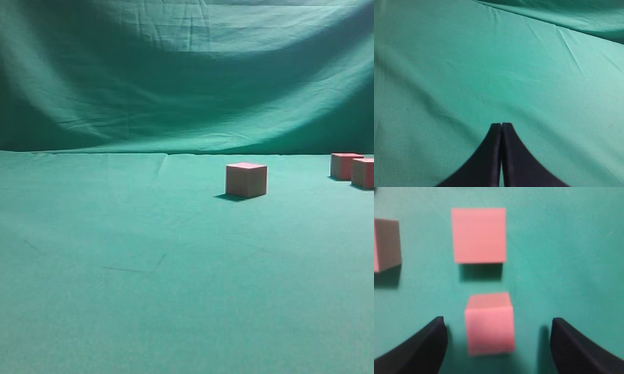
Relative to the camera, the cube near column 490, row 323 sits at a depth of five inches.
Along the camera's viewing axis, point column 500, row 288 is six inches out.
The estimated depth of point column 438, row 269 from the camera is six inches.
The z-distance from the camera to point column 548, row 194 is five inches.
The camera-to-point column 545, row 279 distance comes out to six inches.
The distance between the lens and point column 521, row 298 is six inches.
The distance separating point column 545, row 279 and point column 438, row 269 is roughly three inches.
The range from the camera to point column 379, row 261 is four inches.
